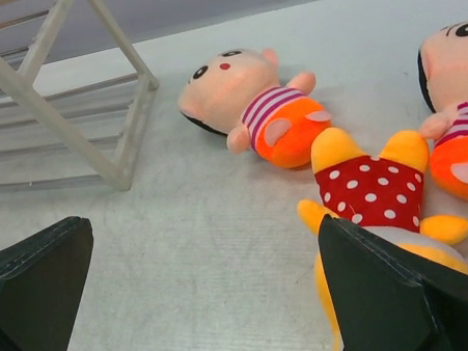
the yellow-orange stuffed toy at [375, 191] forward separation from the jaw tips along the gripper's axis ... 115 mm.
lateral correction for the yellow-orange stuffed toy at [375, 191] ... Right.
